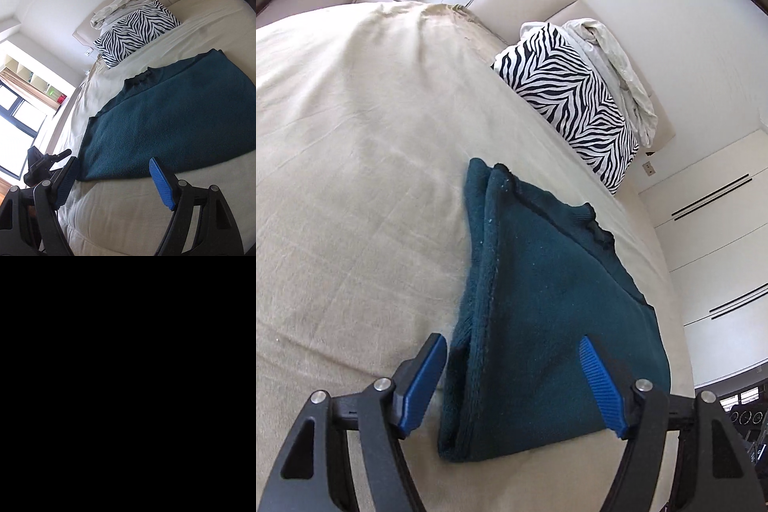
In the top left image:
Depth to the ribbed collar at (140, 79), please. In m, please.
The camera is 0.377 m from the ribbed collar at (140, 79).
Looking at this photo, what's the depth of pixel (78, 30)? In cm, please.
Pixel (78, 30) sits about 134.7 cm away.
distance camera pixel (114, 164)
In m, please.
Maybe 0.269 m.
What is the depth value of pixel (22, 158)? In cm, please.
It's about 183.6 cm away.
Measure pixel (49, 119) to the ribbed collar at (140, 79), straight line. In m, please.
About 2.708 m apart.
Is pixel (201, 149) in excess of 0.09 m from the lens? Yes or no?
Yes.
